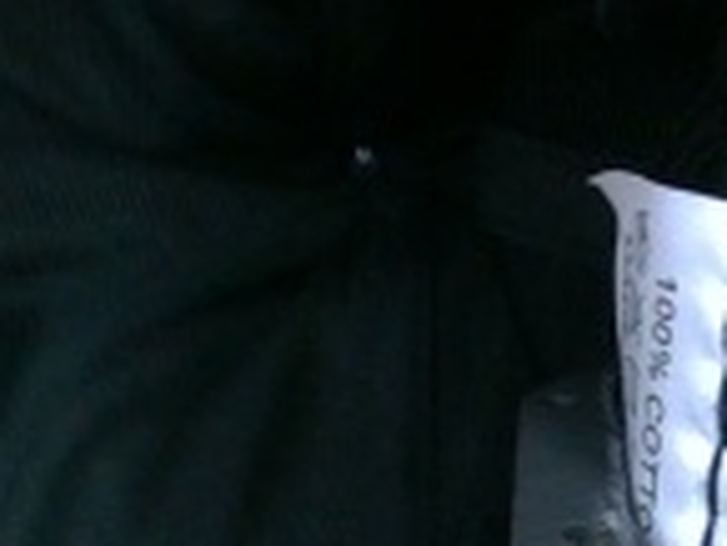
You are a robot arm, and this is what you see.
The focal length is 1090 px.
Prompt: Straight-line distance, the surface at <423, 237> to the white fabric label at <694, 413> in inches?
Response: About 4.9 inches

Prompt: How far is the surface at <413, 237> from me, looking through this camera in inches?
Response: About 8.0 inches

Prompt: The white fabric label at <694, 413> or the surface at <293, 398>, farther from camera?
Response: The surface at <293, 398>

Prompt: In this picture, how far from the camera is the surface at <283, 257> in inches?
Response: About 8.0 inches

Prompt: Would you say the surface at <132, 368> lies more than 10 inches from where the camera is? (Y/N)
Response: N

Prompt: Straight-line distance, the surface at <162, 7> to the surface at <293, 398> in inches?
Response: About 2.7 inches

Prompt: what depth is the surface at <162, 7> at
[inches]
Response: About 7.5 inches

